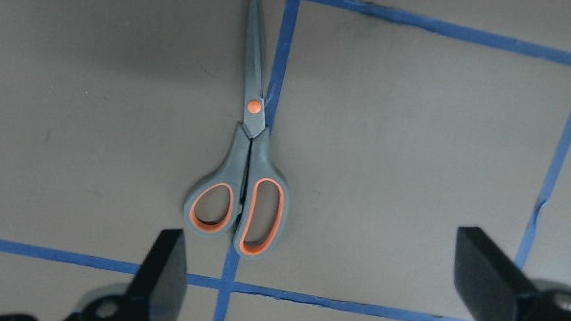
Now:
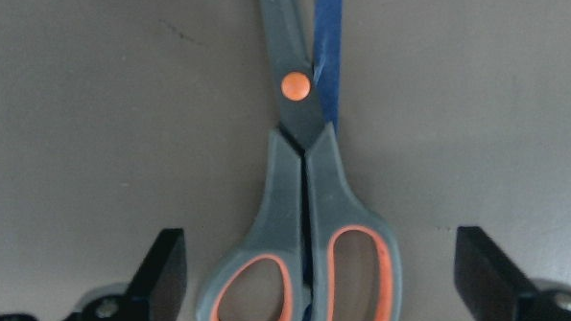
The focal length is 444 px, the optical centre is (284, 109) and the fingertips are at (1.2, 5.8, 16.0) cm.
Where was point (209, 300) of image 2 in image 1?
[191, 200]
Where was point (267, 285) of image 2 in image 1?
[221, 199]
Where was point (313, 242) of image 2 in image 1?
[248, 182]
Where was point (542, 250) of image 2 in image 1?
[368, 213]
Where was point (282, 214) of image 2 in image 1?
[235, 165]
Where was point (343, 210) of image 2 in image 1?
[265, 169]
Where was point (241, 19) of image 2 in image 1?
[234, 70]
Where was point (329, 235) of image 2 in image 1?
[256, 180]
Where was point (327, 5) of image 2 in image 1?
[277, 71]
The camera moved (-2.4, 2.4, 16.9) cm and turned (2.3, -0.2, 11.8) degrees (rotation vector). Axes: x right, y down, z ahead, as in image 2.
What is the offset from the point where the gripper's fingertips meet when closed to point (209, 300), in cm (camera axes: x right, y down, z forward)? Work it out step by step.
In image 1: (191, 200)
Lens distortion: small
Corrected for the turn = (191, 200) rotated by (-2.3, 0.2, -11.8) degrees = (214, 236)
Disparity in y = 236 - 300 = -64 px
Pixels from centre = 236 - 109 = 127 px
Depth = (focal length * move down - pixels from centre * move ahead) / disparity = (444 * 2.4 - 127 * 16.9) / (-64) = (1065.6 - 2146.3) / (-64) = -1080.7 / (-64) = 16.9 cm
Right of the camera = (x - centre x) * depth / focal length = (209 - 284) * 16.9 / 444 = -2.9 cm
Down from the camera = (y - centre y) * depth / focal length = (300 - 109) * 16.9 / 444 = 7.3 cm
Offset = (right, down, depth) - fingertips = (-2.9, 7.3, 16.9) - (1.2, 5.8, 16.0) = (-4.1, 1.5, 0.9) cm
Between the fingers? maybe
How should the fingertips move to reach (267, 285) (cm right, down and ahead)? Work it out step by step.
In image 1: (221, 199)
Lens distortion: small
Corrected for the turn = (221, 199) rotated by (-2.3, 0.2, -11.8) degrees = (244, 229)
Disparity in y = 229 - 285 = -56 px
Pixels from centre = 229 - 109 = 120 px
Depth = (focal length * move down - pixels from centre * move ahead) / disparity = (444 * 2.4 - 120 * 16.9) / (-56) = (1065.6 - 2028) / (-56) = -962.4 / (-56) = 17.2 cm
Right of the camera = (x - centre x) * depth / focal length = (267 - 284) * 17.2 / 444 = -0.7 cm
Down from the camera = (y - centre y) * depth / focal length = (285 - 109) * 17.2 / 444 = 6.8 cm
Offset = (right, down, depth) - fingertips = (-0.7, 6.8, 17.2) - (1.2, 5.8, 16.0) = (-1.9, 1.0, 1.2) cm
Between the fingers? maybe
